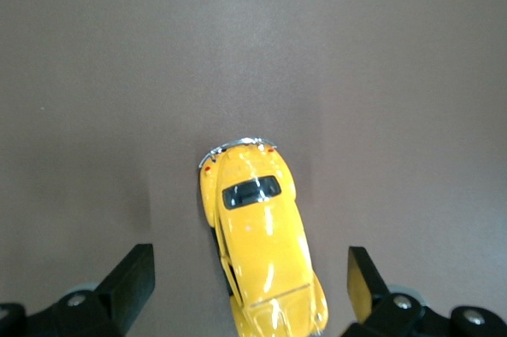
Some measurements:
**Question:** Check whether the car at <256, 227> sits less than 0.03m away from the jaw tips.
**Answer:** yes

